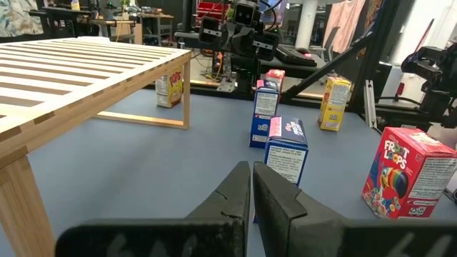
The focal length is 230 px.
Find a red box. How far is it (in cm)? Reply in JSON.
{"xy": [413, 167], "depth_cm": 26.2}
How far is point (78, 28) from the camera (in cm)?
386.6
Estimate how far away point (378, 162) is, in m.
0.32
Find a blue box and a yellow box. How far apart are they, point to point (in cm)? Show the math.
Blue box: pixel (267, 93), depth ≈ 41.8 cm
Yellow box: pixel (332, 106), depth ≈ 55.1 cm
Gap in the image plane ≈ 17.7 cm
Depth gap = 55.1 − 41.8 = 13.3 cm
Total distance = √(gap in the image plane² + depth gap²) = √(17.7² + 13.3²) = 22.1 cm
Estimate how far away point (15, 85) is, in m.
0.18
